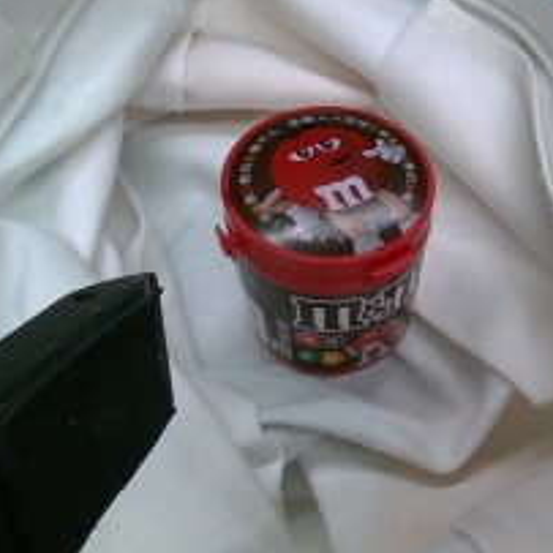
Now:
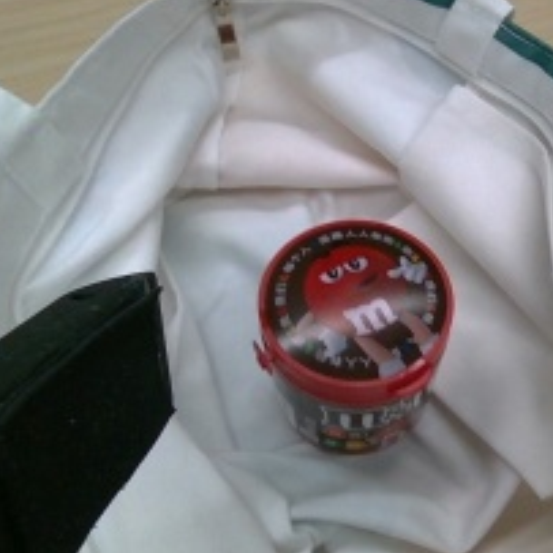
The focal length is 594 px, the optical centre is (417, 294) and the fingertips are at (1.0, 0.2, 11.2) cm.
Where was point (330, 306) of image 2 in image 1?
[301, 183]
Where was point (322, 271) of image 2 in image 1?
[292, 150]
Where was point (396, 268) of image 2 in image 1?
[372, 148]
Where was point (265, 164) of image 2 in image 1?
[235, 84]
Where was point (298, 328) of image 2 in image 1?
[264, 205]
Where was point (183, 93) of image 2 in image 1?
[146, 3]
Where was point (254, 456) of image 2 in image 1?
[223, 373]
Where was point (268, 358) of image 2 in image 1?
[232, 242]
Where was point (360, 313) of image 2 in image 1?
[333, 190]
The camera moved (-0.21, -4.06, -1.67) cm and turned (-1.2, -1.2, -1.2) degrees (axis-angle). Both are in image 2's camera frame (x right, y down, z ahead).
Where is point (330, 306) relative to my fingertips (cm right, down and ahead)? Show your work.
In image 1: (301, 183)
Lens distortion: small
Corrected for the turn = (301, 183) rotated by (1.2, 1.2, 1.2) degrees = (316, 168)
Shift in y = 168 - 306 = -138 px
Pixels from centre = 168 - 294 = -126 px
Depth = (focal length · move down - pixels from centre · move ahead) / shift = (594 · (-4.06) - (-126) · (-1.67)) / (-138) = (-2411.64 - 210.42) / (-138) = -2622.06 / (-138) = 19.0 cm
Right of the camera = (x - centre x) · depth / focal length = (330 - 417) · 19.0 / 594 = -2.8 cm
Down from the camera = (y - centre y) · depth / focal length = (306 - 294) · 19.0 / 594 = 0.4 cm
Offset = (right, down, depth) - fingertips = (-2.8, 0.4, 19.0) - (1.0, 0.2, 11.2) = (-3.8, 0.2, 7.8) cm
Is that point where the fingertips would close? no
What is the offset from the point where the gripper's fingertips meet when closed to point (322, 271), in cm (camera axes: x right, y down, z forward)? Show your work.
In image 1: (292, 150)
Lens distortion: small
Corrected for the turn = (292, 150) rotated by (1.2, 1.2, 1.2) degrees = (307, 135)
Shift in y = 135 - 271 = -136 px
Pixels from centre = 135 - 294 = -159 px
Depth = (focal length · move down - pixels from centre · move ahead) / shift = (594 · (-4.06) - (-159) · (-1.67)) / (-136) = (-2411.64 - 265.53) / (-136) = -2677.17 / (-136) = 19.7 cm
Right of the camera = (x - centre x) · depth / focal length = (322 - 417) · 19.7 / 594 = -3.2 cm
Down from the camera = (y - centre y) · depth / focal length = (271 - 294) · 19.7 / 594 = -0.8 cm
Offset = (right, down, depth) - fingertips = (-3.2, -0.8, 19.7) - (1.0, 0.2, 11.2) = (-4.2, -1.0, 8.5) cm
Is that point where the fingertips would close? no
